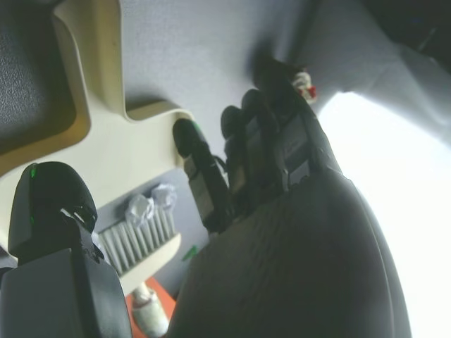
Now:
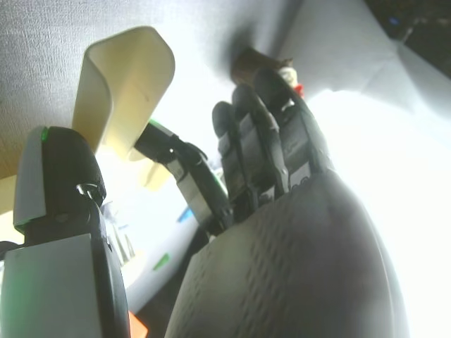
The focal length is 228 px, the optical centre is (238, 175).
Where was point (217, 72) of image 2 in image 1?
[240, 81]
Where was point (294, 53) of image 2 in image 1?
[308, 60]
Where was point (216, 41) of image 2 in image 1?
[242, 55]
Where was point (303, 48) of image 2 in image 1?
[316, 55]
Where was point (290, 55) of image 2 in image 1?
[305, 61]
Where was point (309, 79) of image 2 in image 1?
[322, 82]
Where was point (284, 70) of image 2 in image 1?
[298, 75]
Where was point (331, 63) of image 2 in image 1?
[342, 67]
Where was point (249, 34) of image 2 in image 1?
[270, 46]
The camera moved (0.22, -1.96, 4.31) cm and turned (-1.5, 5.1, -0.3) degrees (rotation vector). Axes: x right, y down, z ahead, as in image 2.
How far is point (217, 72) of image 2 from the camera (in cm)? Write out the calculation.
In image 1: (240, 81)
Lens distortion: small
Corrected for the turn = (240, 81) rotated by (1.5, -5.1, 0.3) degrees = (220, 74)
Shift in x = 220 - 217 = 3 px, too small to triangulate
Estimated depth ≈ 23.1 cm
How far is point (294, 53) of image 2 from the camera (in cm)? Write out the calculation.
In image 1: (308, 60)
Lens distortion: small
Corrected for the turn = (308, 60) rotated by (1.5, -5.1, 0.3) degrees = (288, 55)
Shift in x = 288 - 294 = -6 px, too small to triangulate
Estimated depth ≈ 30.0 cm
